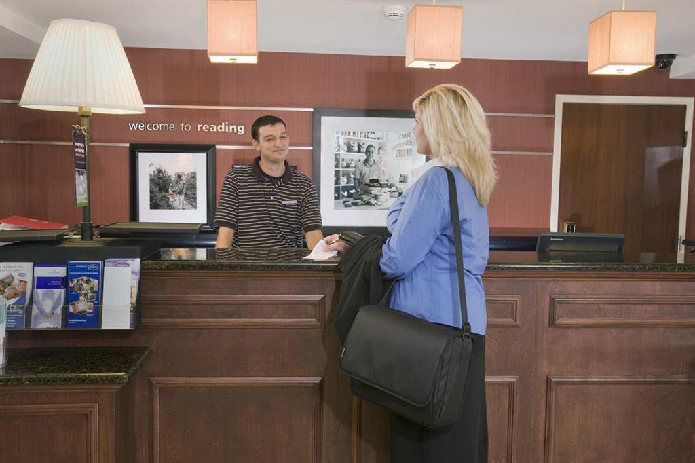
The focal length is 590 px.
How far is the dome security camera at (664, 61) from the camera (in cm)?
514.1
